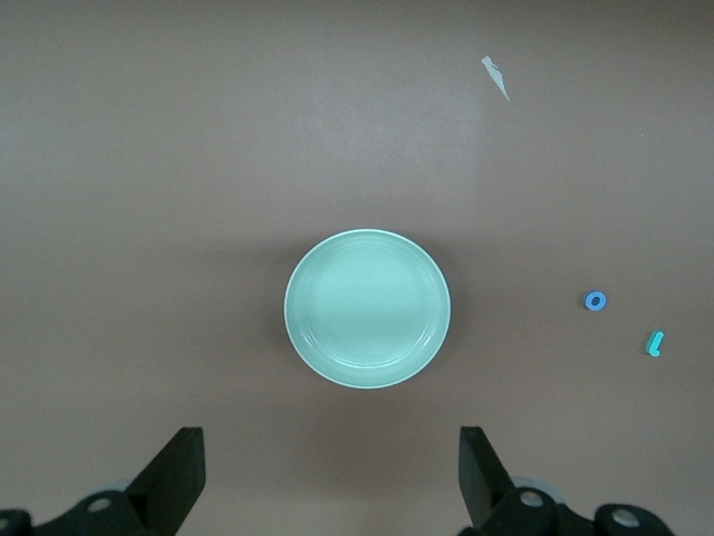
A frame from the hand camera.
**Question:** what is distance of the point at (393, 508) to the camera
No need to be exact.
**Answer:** 60 centimeters.

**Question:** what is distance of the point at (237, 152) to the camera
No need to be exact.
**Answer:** 50 centimeters.

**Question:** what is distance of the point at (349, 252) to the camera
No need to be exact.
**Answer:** 52 centimeters.

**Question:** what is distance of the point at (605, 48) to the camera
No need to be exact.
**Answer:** 48 centimeters.

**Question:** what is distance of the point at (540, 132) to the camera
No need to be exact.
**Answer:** 49 centimeters.

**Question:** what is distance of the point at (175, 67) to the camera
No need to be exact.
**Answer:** 48 centimeters.

